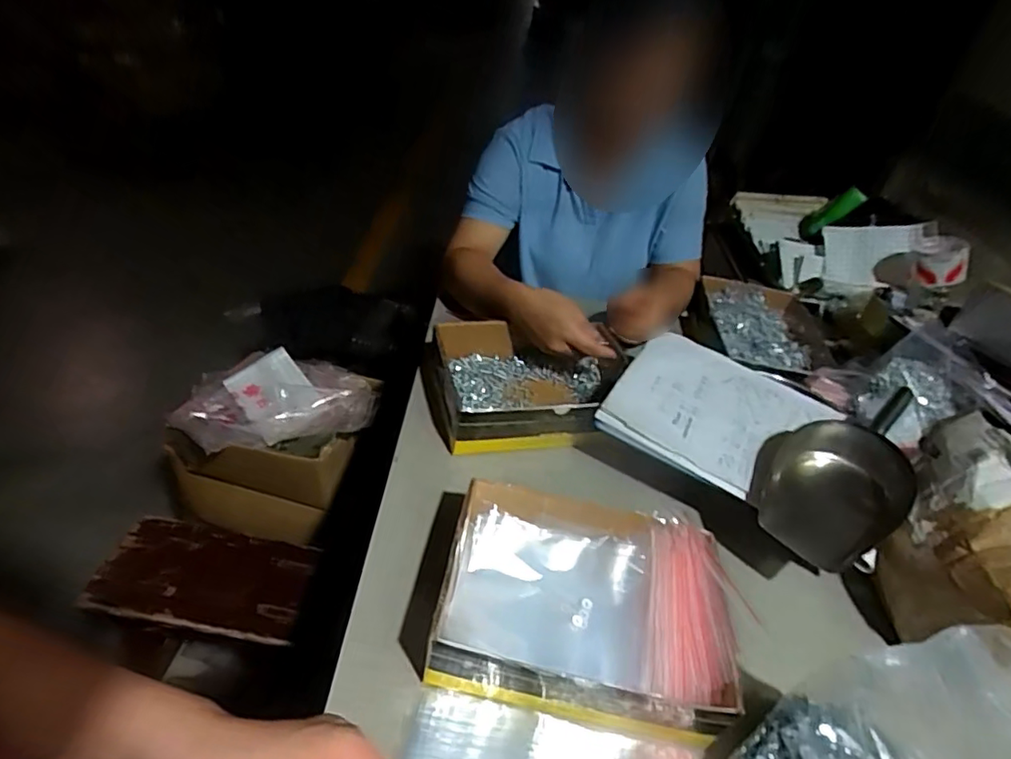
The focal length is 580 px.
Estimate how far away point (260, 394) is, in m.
1.038
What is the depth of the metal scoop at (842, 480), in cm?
64.7
